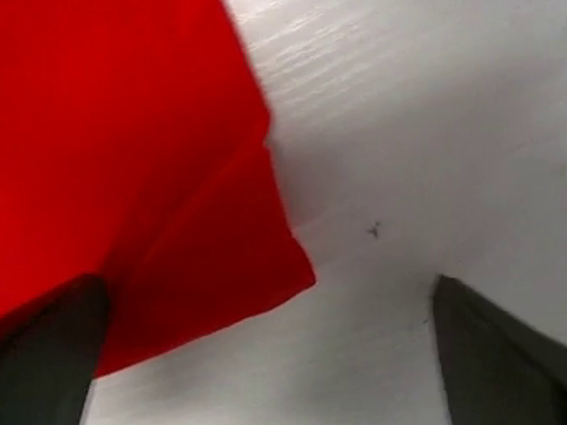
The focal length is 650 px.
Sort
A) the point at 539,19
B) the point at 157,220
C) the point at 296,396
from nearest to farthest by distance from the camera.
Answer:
the point at 539,19, the point at 157,220, the point at 296,396

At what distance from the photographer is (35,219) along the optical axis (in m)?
0.152

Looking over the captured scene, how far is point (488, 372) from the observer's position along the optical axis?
0.367 ft

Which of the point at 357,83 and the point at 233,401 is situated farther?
the point at 233,401

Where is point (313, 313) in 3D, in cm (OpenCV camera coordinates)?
(0.7, 2.4, 15.7)

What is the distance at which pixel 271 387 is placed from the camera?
16.8 centimetres

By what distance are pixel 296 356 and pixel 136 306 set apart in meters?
0.042

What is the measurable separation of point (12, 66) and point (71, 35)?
0.050 feet

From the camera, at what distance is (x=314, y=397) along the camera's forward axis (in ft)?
0.553

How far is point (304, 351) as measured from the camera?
162mm

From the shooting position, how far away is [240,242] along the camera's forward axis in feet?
0.487

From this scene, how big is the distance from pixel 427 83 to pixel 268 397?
0.298 ft

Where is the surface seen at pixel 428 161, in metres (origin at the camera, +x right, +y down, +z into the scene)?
(0.031, -0.011, 0.137)

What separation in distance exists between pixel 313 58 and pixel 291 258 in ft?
0.150

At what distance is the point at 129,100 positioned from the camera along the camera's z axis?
13.7 centimetres

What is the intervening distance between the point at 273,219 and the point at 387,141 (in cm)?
3.1

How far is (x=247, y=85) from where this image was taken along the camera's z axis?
0.437 feet

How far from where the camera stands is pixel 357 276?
15.1 centimetres

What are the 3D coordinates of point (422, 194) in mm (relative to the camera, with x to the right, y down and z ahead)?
(30, -4, 141)

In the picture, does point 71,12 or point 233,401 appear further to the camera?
point 233,401

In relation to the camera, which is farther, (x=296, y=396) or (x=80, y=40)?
(x=296, y=396)

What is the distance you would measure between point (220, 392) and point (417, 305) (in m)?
0.057

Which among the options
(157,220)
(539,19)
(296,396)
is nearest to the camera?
(539,19)
